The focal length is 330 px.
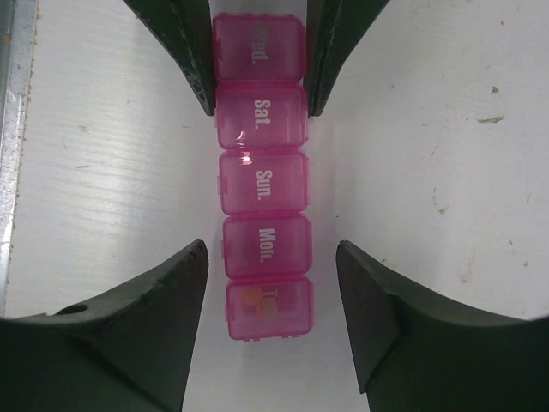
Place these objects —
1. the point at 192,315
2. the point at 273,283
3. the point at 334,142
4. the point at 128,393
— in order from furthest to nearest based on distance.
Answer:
the point at 334,142
the point at 273,283
the point at 192,315
the point at 128,393

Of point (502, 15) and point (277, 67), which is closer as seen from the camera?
point (277, 67)

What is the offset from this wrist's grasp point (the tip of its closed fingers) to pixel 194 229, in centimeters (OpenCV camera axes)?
(-3.9, -0.7, 1.7)

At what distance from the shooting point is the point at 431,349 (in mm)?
62

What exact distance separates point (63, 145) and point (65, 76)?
0.103 ft

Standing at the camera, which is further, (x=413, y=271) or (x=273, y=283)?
(x=413, y=271)

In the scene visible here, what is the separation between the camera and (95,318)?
0.207 ft

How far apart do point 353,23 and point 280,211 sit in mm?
78

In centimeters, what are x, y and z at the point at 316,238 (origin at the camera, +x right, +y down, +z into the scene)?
(2.1, 1.6, 17.5)

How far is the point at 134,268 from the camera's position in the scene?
16.4 centimetres

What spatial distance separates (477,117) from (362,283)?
0.436 ft

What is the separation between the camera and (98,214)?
0.159 meters

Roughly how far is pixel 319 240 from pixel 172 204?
3.01 inches

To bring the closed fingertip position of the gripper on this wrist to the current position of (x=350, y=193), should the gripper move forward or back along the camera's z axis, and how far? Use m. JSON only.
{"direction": "forward", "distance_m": 0.026}

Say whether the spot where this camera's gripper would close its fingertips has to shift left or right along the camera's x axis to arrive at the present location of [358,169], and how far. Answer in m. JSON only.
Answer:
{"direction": "right", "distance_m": 0.045}

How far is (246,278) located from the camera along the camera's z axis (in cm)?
14.9

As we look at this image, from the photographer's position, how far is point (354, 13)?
9.6cm

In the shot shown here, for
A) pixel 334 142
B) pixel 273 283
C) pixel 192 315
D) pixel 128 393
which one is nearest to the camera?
pixel 128 393

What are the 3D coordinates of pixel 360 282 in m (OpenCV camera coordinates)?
(0.028, 0.025, 0.111)

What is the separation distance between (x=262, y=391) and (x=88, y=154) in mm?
150

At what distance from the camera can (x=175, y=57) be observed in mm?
113

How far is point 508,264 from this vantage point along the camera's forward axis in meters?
0.191

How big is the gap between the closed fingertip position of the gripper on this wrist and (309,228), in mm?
19

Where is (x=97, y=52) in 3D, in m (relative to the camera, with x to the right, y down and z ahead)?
(-0.083, -0.072, 0.154)

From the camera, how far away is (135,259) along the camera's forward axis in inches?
6.43

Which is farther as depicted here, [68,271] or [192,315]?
[68,271]

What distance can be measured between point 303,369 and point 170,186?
11.9 centimetres
